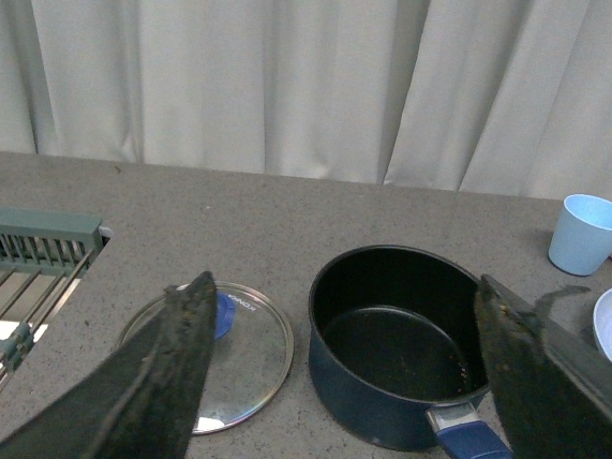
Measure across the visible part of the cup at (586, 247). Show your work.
Actual size ≈ 10.5 cm
Edge pixels: (578, 275), (603, 198)
Size in the image = √((603 − 578)² + (275 − 198)²) = 81 px
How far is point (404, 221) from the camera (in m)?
0.63
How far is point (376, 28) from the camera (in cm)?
56.6
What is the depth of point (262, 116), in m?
0.66
